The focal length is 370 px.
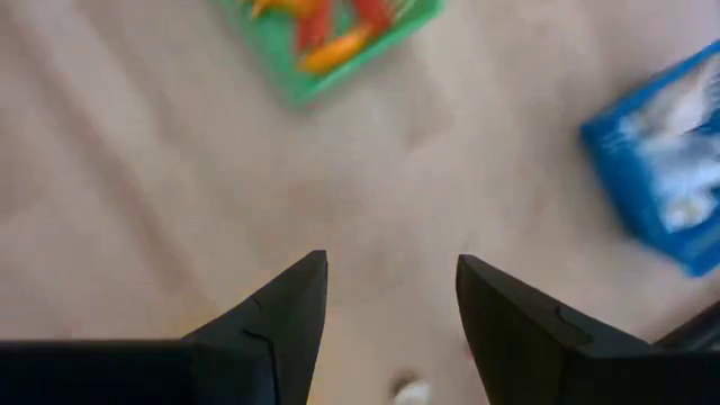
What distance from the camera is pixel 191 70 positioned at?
0.838 feet

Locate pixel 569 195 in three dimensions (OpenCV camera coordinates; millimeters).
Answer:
(181, -8, 319)

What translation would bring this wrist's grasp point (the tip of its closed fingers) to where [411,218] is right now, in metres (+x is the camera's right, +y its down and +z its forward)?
(0.028, -0.007, 0.187)

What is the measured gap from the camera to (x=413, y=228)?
0.30 meters

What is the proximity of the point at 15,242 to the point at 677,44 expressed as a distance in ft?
1.80

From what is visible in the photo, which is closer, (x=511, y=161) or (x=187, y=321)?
(x=187, y=321)

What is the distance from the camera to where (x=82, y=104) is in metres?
0.24

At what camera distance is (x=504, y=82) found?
0.30 m

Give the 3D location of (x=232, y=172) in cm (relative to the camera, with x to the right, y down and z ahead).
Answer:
(-9.6, -2.4, 26.8)

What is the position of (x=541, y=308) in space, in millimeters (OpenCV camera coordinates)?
(35, 21, 72)

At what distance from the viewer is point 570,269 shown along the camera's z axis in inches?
12.88

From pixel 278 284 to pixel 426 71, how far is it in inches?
9.75

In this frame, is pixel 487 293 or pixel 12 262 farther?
pixel 12 262

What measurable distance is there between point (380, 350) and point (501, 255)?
130 millimetres

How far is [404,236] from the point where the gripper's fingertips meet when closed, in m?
0.19

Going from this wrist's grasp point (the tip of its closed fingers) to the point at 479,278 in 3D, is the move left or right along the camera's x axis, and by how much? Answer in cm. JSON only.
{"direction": "right", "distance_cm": 1.8}

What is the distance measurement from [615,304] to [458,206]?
186mm

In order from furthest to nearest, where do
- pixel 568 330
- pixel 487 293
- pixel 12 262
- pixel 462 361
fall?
pixel 462 361
pixel 12 262
pixel 487 293
pixel 568 330

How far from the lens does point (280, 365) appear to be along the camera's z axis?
0.203ft

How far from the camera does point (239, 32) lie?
0.26m

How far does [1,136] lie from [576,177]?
1.419ft

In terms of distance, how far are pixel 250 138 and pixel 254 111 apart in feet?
0.07

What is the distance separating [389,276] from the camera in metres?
0.30

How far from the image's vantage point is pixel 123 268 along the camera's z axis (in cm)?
26.1

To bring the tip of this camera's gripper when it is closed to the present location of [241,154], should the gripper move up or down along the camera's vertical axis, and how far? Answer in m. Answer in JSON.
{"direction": "up", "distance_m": 0.055}

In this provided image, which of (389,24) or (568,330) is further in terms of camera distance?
(389,24)

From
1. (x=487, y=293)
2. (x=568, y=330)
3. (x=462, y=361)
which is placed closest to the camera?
(x=568, y=330)
